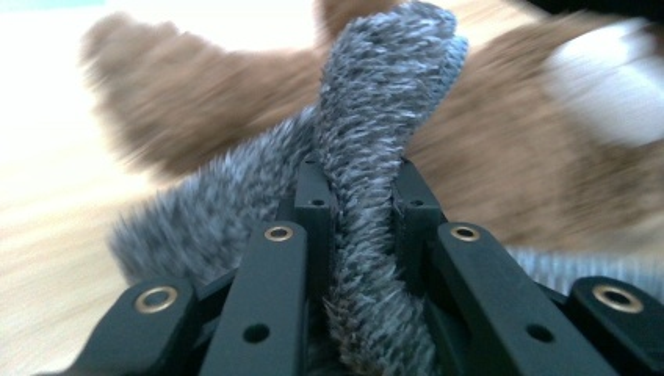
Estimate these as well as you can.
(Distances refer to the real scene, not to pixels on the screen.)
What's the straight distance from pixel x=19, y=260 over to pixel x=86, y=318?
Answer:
Straight line: 5.3 cm.
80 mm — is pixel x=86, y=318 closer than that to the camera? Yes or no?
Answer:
No
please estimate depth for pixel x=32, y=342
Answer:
Estimated at 15.5 cm.
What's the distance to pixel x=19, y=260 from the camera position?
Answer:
Its depth is about 17.7 cm.
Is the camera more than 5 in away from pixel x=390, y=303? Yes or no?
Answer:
No
